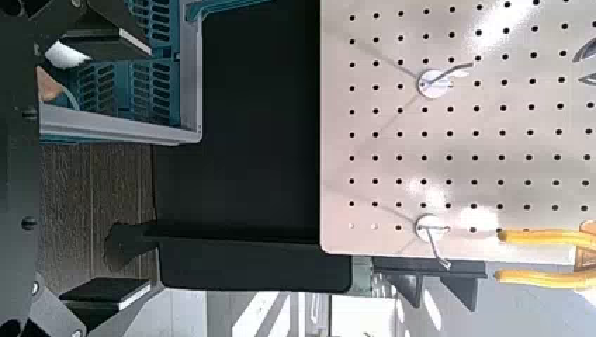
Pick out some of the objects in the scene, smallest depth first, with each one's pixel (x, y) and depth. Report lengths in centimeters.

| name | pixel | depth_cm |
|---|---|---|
| pliers with orange handles | [555, 233] | 26.4 |
| teal plastic crate | [148, 91] | 30.4 |
| white pegboard | [477, 117] | 35.4 |
| white pegboard hook | [433, 83] | 35.7 |
| white pegboard hook | [430, 228] | 36.8 |

